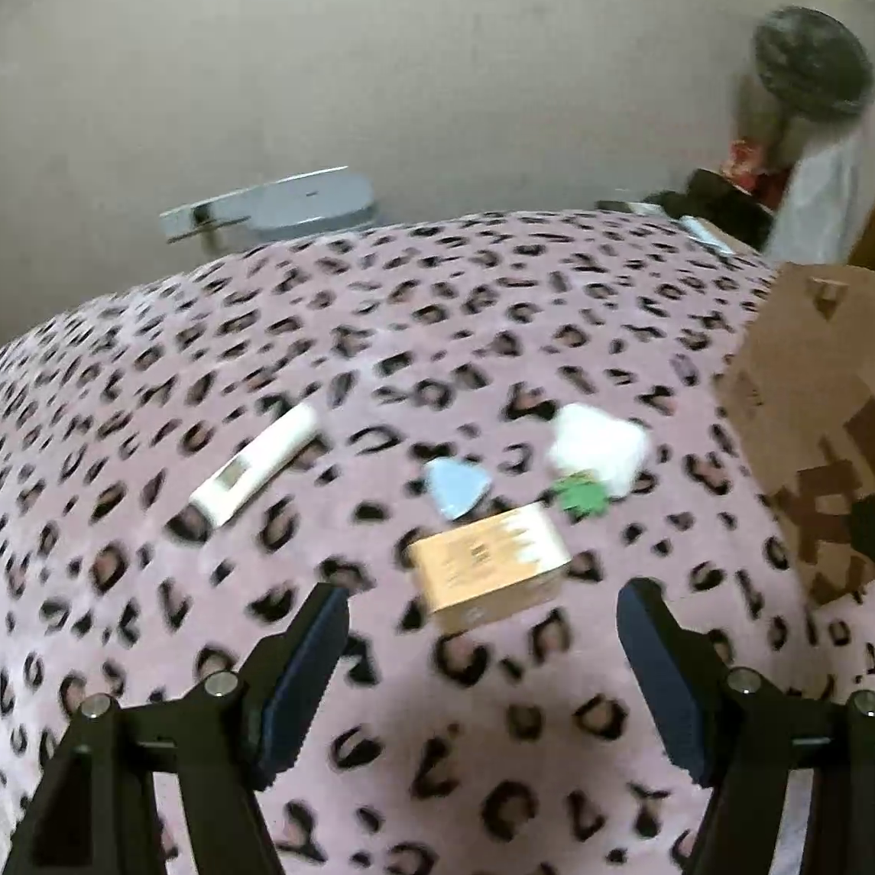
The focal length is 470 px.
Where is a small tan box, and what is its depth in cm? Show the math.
Pixel: (493, 568)
Endpoints: (419, 593), (564, 545)
Apparent size = √((564 - 419)² + (593 - 545)²) = 153 px
Real size ≈ 8.6 cm
Depth = focal length · real size / apparent size = 470 · 8.6 / 153 = 26.4 cm
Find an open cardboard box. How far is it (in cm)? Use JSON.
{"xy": [840, 427], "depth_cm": 24.9}
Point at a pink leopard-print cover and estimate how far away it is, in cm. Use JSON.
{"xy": [267, 381], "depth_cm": 37.6}
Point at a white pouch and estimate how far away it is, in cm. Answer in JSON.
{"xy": [596, 442], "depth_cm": 32.8}
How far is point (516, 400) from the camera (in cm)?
38.1
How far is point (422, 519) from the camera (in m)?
0.315
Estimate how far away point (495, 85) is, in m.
0.879
